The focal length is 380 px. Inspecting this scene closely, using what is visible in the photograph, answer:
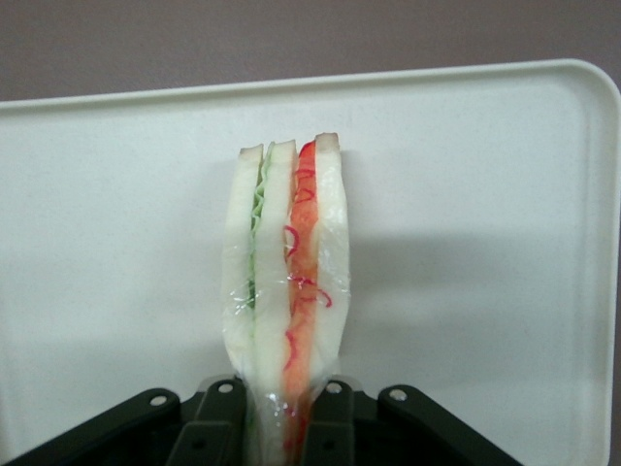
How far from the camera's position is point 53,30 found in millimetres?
204

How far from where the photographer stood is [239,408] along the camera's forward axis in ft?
0.368

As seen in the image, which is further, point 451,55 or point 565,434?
point 565,434

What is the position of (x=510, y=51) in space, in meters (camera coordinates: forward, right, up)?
(0.207, 0.110, 0.103)

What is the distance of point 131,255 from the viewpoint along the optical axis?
0.720ft

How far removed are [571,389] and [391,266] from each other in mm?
138

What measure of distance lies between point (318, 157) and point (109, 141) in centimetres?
13.2

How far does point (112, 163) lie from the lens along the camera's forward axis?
0.695 feet

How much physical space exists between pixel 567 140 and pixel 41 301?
32.0 cm

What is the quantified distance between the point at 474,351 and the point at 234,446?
17.9cm

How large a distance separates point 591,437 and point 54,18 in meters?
0.398

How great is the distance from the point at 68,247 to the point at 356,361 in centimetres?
18.2

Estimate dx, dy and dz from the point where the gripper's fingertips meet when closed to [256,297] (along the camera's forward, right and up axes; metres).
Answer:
(-0.035, -0.007, 0.032)

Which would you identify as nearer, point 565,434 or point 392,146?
point 392,146

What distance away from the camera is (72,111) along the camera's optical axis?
0.683 ft

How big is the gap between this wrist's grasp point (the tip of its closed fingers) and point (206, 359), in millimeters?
87

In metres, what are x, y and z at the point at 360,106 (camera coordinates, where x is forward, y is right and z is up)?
(0.210, 0.026, 0.074)

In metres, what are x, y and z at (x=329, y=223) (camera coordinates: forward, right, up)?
(0.136, 0.006, 0.005)

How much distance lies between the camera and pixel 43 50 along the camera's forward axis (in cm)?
20.5

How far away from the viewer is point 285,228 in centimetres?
13.6

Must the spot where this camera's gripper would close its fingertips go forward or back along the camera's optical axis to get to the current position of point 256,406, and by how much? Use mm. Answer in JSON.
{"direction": "back", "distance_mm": 48}

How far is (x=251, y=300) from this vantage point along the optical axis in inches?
5.15

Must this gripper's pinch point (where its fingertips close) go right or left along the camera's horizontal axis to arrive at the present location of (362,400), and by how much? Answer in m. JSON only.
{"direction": "right", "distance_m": 0.028}

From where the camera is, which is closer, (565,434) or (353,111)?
(353,111)

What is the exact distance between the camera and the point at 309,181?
0.478ft
